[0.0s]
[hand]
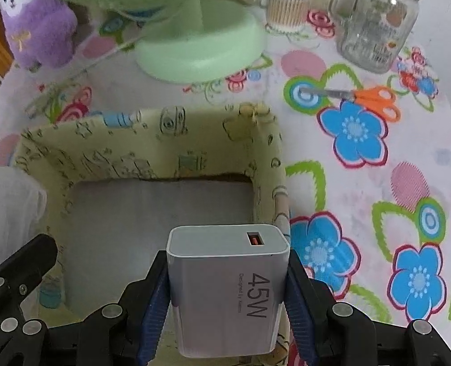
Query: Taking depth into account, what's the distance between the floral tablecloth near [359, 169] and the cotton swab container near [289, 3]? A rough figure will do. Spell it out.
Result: twenty-two centimetres
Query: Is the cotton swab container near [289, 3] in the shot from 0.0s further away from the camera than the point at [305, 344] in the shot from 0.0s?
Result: yes
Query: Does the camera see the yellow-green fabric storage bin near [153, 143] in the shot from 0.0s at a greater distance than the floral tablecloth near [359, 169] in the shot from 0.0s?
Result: no
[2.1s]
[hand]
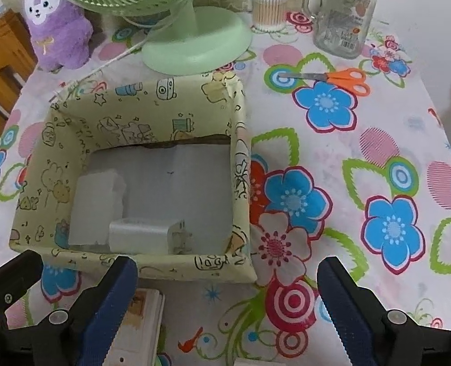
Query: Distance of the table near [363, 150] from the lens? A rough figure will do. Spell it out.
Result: twenty-nine centimetres
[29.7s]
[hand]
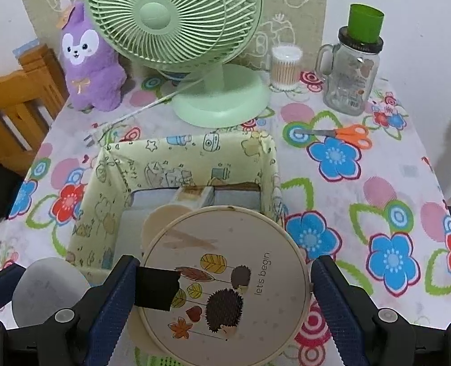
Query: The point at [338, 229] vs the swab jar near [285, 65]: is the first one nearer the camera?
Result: yes
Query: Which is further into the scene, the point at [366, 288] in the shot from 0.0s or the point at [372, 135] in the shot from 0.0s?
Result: the point at [372, 135] in the shot from 0.0s
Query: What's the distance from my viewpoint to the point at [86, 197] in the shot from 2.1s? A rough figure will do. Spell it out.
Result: twenty-five centimetres
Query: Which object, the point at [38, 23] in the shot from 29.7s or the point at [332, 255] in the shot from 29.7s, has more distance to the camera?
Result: the point at [38, 23] in the shot from 29.7s
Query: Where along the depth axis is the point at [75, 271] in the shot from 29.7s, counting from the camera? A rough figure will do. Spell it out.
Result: twelve centimetres
